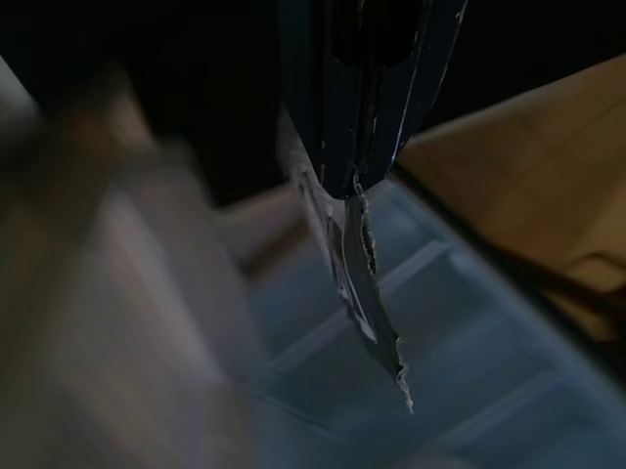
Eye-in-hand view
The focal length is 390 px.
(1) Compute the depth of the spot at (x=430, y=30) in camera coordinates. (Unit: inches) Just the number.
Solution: 2.5
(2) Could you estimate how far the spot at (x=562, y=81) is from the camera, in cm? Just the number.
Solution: 85.9
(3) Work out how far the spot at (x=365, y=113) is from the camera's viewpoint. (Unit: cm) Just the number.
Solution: 7.4
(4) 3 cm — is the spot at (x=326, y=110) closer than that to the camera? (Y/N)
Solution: N
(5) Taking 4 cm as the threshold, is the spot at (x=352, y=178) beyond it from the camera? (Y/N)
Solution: Y
